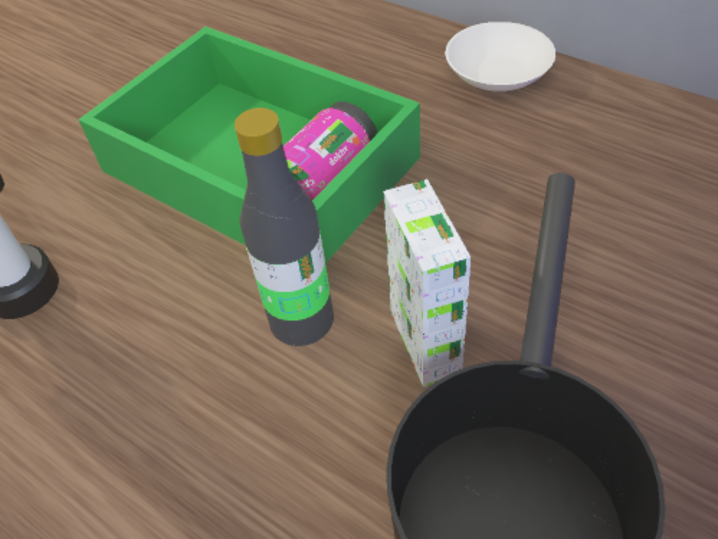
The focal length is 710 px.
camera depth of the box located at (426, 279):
0.490 m
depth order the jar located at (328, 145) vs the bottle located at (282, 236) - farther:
the jar
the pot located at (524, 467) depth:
0.550 m
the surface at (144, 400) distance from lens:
0.615 m
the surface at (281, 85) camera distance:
0.820 m
